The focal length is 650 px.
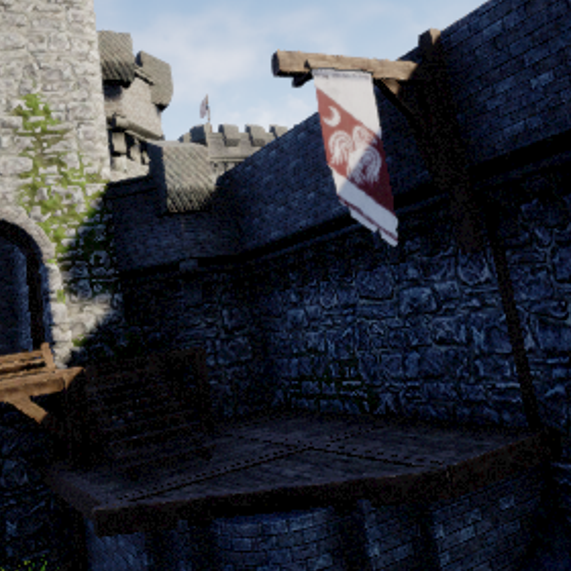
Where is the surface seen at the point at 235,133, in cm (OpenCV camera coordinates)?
(-428, -1350, 5607)

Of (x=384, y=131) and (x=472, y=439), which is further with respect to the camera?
(x=384, y=131)

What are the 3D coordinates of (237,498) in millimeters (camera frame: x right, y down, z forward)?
(-671, 3060, 10300)

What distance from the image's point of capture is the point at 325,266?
631 inches

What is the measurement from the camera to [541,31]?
923 centimetres

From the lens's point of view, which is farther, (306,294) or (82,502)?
(306,294)

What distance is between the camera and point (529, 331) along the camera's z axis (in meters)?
10.9

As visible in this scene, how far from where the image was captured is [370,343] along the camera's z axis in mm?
14883

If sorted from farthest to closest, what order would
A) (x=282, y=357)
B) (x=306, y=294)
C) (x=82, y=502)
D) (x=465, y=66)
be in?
(x=282, y=357) > (x=306, y=294) > (x=82, y=502) > (x=465, y=66)

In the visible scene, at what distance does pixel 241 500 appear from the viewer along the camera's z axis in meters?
10.3

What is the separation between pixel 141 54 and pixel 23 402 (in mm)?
16425

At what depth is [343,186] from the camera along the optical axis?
9.46 m

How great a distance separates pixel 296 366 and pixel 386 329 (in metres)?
4.24

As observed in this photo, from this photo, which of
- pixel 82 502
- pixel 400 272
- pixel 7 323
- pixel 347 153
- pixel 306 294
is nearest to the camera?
pixel 347 153

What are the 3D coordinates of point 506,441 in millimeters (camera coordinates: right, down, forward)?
(3444, 2336, 10359)

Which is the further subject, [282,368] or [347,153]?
[282,368]

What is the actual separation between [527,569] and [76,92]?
52.6 ft

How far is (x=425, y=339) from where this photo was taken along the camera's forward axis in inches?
521

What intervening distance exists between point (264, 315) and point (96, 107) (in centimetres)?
780

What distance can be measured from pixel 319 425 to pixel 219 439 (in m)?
2.31

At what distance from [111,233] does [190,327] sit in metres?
3.49

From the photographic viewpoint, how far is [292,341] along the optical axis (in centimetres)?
1798

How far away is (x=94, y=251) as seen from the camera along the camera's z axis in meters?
18.4
